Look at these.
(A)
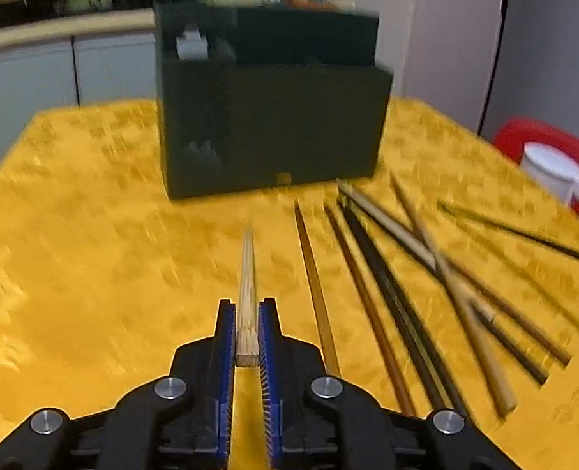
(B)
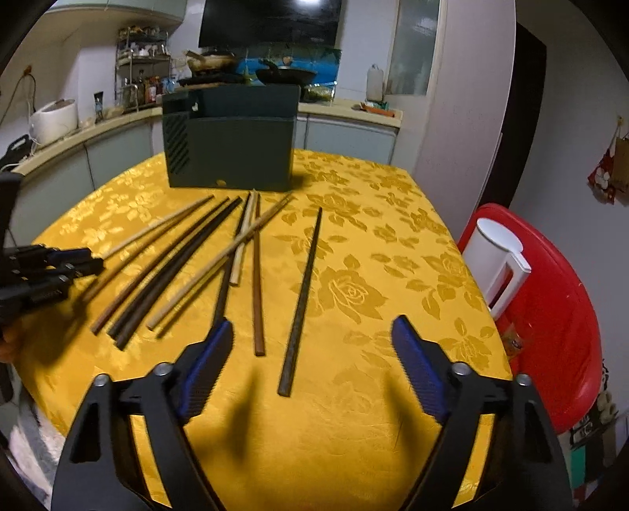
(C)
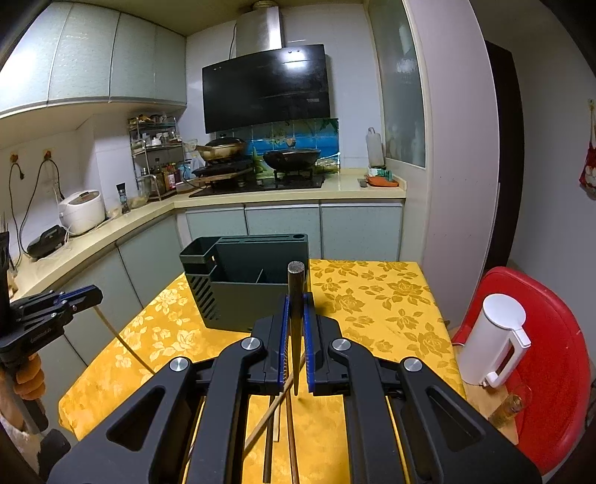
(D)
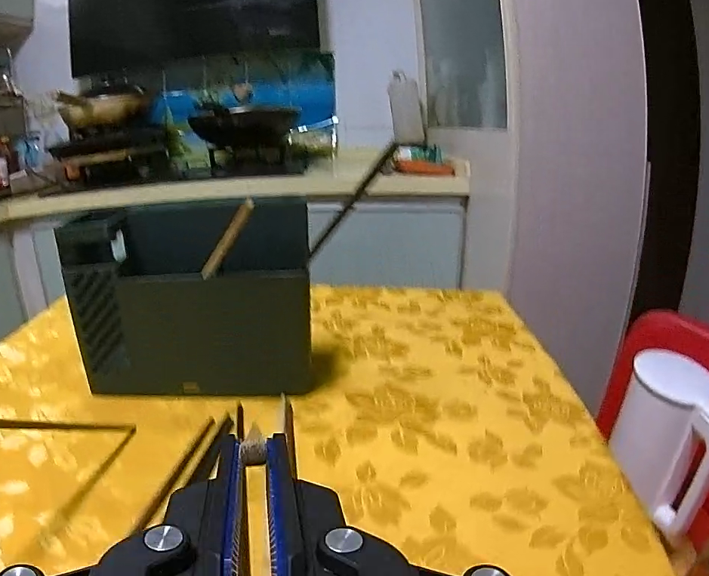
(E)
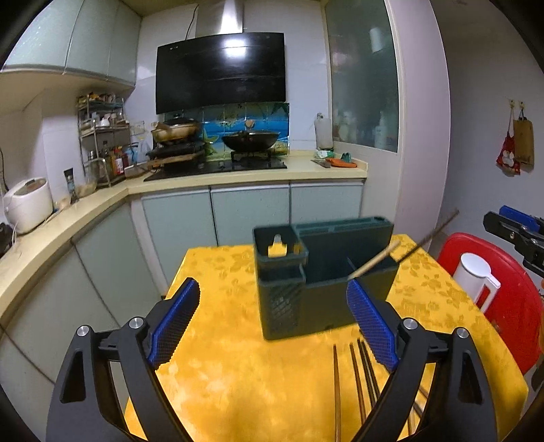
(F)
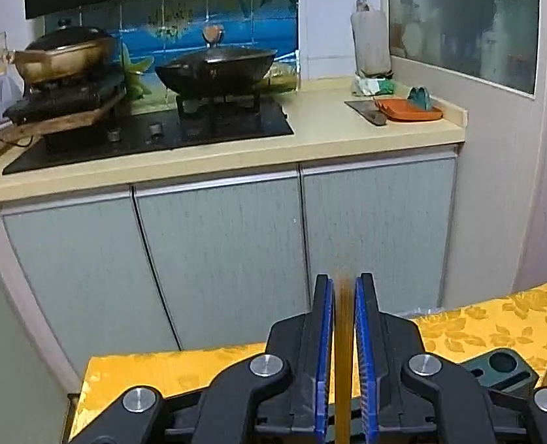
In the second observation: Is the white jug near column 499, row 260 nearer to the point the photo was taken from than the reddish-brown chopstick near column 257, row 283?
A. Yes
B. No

B.

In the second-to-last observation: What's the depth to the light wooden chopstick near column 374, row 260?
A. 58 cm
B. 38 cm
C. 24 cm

C.

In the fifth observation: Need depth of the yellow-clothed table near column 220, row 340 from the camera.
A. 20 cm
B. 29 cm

B.

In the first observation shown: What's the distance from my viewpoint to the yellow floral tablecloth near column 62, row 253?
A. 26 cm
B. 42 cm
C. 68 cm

A.

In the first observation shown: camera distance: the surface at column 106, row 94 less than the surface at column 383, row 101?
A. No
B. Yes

A.

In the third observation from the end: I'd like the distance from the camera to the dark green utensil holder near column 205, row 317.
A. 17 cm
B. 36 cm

B.

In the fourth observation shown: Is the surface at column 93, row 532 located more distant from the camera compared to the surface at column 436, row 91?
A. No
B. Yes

A.

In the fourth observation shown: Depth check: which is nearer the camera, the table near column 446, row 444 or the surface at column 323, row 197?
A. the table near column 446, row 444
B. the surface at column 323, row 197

A.

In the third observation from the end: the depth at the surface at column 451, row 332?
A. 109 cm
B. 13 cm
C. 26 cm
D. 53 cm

D.

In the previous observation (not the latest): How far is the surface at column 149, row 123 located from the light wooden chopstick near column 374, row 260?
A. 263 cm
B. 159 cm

B.

